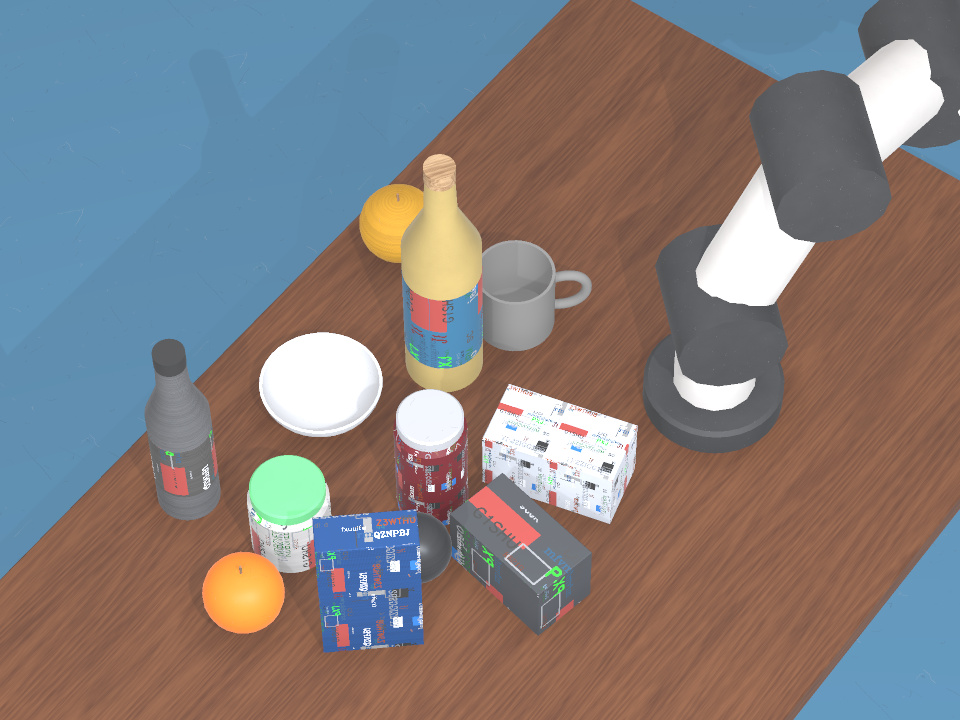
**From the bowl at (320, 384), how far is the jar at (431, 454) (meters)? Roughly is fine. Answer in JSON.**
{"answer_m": 0.2}

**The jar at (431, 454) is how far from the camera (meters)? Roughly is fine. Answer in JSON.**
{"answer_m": 2.9}

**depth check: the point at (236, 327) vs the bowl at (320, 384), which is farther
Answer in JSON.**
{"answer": "point at (236, 327)"}

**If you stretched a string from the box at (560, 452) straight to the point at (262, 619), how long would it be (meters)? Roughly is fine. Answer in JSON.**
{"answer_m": 0.3}

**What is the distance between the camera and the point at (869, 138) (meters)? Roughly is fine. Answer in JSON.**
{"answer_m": 2.8}

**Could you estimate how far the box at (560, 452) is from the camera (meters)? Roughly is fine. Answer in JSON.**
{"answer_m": 2.9}

